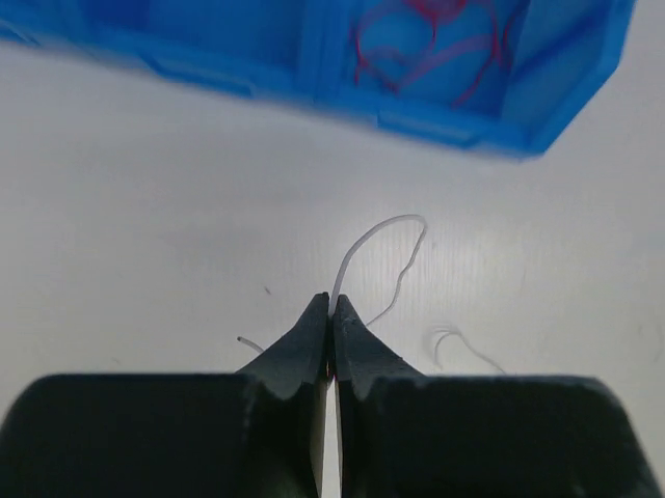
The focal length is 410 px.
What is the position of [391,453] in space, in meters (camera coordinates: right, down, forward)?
(0.004, 0.015, 0.031)

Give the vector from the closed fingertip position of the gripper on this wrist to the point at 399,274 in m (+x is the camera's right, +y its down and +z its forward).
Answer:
(0.052, -0.002, 0.165)

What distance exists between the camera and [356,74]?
0.302 metres

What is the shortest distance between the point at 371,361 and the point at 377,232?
231 millimetres

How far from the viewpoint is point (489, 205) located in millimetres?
313

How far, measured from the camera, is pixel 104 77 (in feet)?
0.973

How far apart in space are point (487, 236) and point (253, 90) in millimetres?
203

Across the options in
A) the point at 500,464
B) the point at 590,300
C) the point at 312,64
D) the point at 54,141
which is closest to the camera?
the point at 500,464

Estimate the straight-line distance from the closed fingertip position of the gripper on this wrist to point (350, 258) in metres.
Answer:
0.165

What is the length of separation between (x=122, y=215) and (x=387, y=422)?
0.321 meters

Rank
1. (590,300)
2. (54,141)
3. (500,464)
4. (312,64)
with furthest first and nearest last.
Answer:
(590,300) → (54,141) → (312,64) → (500,464)

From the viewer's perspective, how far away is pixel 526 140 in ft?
0.834

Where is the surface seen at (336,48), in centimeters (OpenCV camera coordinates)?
(0.1, -11.3, 22.1)

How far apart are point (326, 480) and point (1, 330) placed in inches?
12.76

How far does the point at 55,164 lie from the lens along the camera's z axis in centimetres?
30.1

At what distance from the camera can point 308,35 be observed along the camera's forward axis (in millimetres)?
216

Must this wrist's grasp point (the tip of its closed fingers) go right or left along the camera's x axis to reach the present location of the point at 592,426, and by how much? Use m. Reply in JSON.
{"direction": "right", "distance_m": 0.022}

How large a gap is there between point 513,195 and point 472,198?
0.108ft

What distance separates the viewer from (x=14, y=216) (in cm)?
30.3

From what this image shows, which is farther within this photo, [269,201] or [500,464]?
[269,201]

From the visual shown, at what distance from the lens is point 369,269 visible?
0.314 m

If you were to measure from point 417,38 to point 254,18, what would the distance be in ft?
0.399

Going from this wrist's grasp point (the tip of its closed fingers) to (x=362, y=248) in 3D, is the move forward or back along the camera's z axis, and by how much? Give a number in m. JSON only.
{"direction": "forward", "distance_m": 0.163}

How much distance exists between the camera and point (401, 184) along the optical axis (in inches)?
12.18

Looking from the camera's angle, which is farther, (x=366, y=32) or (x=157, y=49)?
(x=366, y=32)

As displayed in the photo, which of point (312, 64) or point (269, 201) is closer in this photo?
point (312, 64)

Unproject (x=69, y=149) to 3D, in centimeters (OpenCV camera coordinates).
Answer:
(-19.8, -7.9, 30.0)
